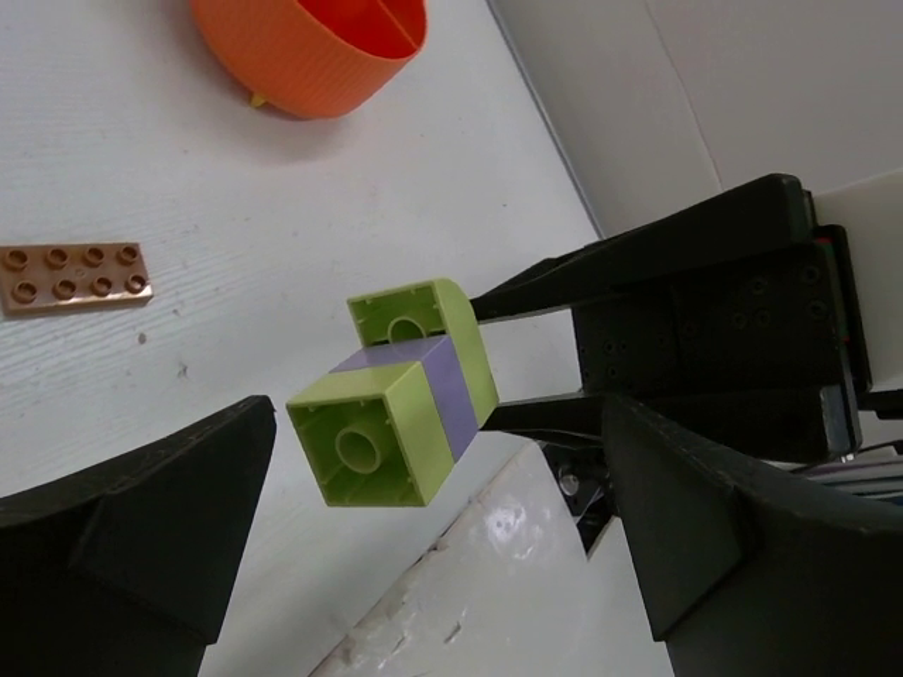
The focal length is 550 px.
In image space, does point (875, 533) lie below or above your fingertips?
Point (875, 533) appears below the fingertips in the shot.
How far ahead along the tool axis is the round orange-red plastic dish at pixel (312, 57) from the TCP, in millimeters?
It's 270 mm.
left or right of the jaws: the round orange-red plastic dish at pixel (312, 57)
Left for the round orange-red plastic dish at pixel (312, 57).
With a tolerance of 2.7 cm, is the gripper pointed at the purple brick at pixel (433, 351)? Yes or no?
Yes.
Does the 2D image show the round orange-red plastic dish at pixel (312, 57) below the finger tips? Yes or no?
No.
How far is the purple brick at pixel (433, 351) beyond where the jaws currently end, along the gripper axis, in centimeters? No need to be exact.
Approximately 1 cm.
